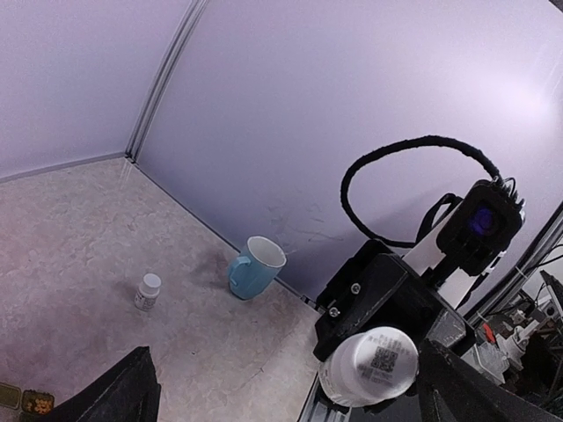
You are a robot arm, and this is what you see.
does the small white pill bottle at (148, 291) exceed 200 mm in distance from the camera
Yep
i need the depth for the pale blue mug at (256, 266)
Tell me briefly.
About 545 mm from the camera.
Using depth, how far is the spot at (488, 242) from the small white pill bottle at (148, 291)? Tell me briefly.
About 442 mm, straight-line.
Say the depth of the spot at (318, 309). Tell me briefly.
The depth is 723 mm.
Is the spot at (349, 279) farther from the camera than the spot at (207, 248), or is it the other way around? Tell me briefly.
The spot at (207, 248) is farther.
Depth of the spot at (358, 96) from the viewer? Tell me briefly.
Roughly 621 mm from the viewpoint.
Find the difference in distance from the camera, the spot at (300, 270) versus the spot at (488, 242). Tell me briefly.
Around 637 mm, I think.
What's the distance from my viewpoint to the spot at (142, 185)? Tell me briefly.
723 mm from the camera.
